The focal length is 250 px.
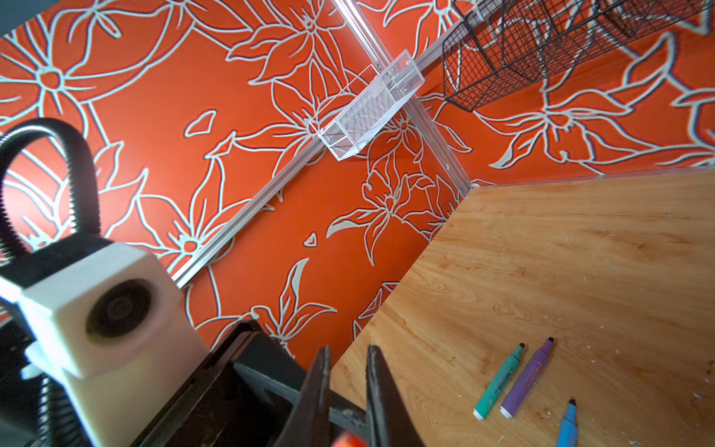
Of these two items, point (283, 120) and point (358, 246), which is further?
point (358, 246)

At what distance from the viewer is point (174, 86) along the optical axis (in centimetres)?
55.7

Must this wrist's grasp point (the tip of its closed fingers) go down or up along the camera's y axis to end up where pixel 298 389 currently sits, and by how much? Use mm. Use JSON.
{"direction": "down", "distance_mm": 25}

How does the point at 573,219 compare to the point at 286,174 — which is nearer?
the point at 573,219

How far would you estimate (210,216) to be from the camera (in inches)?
23.27

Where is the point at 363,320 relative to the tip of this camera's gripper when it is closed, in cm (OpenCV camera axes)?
(4.4, 24.0, 64.8)

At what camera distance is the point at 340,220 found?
0.708 metres

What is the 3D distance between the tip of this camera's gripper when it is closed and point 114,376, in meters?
0.089

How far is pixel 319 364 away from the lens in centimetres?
8.4

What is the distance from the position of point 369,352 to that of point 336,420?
1.17 inches

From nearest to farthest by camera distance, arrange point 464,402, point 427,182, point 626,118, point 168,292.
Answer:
point 168,292 → point 464,402 → point 626,118 → point 427,182

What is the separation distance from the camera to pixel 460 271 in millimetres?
589

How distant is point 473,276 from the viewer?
0.554 meters

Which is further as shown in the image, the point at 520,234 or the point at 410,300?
the point at 410,300

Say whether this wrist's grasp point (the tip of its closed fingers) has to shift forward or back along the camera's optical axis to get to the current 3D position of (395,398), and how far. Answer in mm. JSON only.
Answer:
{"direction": "back", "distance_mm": 25}

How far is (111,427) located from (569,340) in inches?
19.20

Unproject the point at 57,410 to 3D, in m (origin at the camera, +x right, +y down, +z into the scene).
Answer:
(-0.116, 0.073, 0.100)

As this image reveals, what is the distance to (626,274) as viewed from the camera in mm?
363

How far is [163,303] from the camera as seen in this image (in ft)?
0.322

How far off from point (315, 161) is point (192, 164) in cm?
28.9

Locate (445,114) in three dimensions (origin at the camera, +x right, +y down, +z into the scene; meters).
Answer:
(0.280, -0.277, 0.724)

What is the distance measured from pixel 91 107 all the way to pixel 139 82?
10.1cm

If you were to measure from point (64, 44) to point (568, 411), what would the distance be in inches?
39.39

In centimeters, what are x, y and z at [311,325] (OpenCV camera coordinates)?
(-10.2, 27.9, 68.5)

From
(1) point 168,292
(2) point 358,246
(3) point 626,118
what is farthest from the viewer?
(2) point 358,246

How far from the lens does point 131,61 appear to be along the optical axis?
0.528m

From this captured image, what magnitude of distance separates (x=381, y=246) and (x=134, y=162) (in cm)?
63.0
